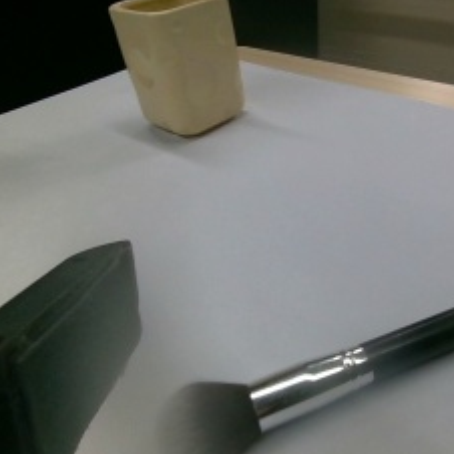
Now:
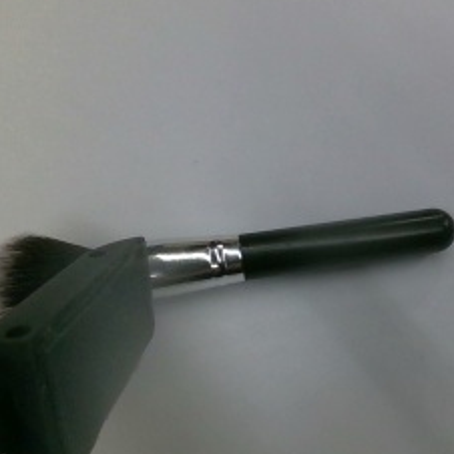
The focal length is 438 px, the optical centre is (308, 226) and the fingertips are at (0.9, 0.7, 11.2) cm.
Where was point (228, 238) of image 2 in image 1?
[351, 347]
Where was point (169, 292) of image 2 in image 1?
[317, 402]
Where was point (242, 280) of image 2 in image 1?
[371, 379]
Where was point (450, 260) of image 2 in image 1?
out of view
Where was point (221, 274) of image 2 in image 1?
[355, 375]
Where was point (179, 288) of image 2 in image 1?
[324, 396]
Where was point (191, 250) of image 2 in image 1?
[328, 360]
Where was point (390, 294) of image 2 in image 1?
out of view
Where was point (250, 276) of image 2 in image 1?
[377, 372]
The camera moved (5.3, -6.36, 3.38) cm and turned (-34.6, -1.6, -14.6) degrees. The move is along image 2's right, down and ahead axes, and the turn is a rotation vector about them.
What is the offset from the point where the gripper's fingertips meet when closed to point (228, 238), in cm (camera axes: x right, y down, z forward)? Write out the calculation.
Same point in image 1: (351, 347)
Lens distortion: small
Corrected for the turn = (351, 347) rotated by (34.6, 1.6, 14.6) degrees = (367, 86)
Parallax in y = 86 − 238 = -152 px
Pixels from centre = 86 − 226 = -140 px
Depth = (focal length × move down − pixels from centre × move ahead) / parallax = (438 × (-6.36) − (-140) × 3.38) / (-152) = (-2785.68 − (-473.2)) / (-152) = -2312.48 / (-152) = 15.2 cm
Right of the camera = (x − centre x) × depth / focal length = (228 − 308) × 15.2 / 438 = -2.8 cm
Down from the camera = (y − centre y) × depth / focal length = (238 − 226) × 15.2 / 438 = 0.4 cm
From the fingertips = (right, down, depth) − fingertips = (-2.8, 0.4, 15.2) − (0.9, 0.7, 11.2) = (-3.7, -0.3, 4.0) cm
Between the fingers? no
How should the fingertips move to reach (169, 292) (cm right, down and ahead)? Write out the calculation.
Same point in image 1: (317, 402)
Lens distortion: small
Corrected for the turn = (317, 402) rotated by (34.6, 1.6, 14.6) degrees = (320, 128)
Parallax in y = 128 − 292 = -164 px
Pixels from centre = 128 − 226 = -98 px
Depth = (focal length × move down − pixels from centre × move ahead) / parallax = (438 × (-6.36) − (-98) × 3.38) / (-164) = (-2785.68 − (-331.24)) / (-164) = -2454.44 / (-164) = 15.0 cm
Right of the camera = (x − centre x) × depth / focal length = (169 − 308) × 15.0 / 438 = -4.8 cm
Down from the camera = (y − centre y) × depth / focal length = (292 − 226) × 15.0 / 438 = 2.3 cm
From the fingertips = (right, down, depth) − fingertips = (-4.8, 2.3, 15.0) − (0.9, 0.7, 11.2) = (-5.7, 1.6, 3.8) cm
Between the fingers? no
